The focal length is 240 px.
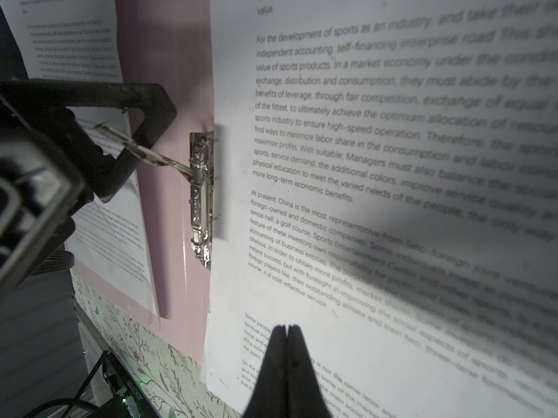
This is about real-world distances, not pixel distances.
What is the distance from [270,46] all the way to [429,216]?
0.098 m

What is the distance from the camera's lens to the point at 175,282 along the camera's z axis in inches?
8.76

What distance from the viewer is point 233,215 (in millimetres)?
151

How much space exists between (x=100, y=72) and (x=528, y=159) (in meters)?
0.266

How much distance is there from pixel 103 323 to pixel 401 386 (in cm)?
49.6

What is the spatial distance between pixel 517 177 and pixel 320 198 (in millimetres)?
69

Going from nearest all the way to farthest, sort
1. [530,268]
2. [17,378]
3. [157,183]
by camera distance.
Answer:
[530,268], [157,183], [17,378]

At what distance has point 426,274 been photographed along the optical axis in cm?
9.4

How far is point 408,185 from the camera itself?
9.0 centimetres

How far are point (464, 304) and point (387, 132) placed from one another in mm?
68

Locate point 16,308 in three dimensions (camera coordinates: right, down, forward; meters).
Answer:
(-0.516, 0.183, 0.493)

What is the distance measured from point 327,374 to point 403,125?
0.420 ft

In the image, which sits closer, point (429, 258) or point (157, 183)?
point (429, 258)

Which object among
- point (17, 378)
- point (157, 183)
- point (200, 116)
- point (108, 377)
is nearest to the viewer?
point (200, 116)

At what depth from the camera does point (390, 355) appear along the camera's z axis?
0.361ft

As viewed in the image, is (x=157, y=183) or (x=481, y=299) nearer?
(x=481, y=299)

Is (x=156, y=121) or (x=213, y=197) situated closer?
(x=156, y=121)

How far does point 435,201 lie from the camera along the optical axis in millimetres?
86

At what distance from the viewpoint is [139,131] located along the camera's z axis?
0.117 meters

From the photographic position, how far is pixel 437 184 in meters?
0.084

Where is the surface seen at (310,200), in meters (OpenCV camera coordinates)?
(0.015, -0.004, 0.116)

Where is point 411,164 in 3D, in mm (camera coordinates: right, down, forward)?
(50, -16, 87)

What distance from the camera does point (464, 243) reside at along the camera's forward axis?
0.084 m
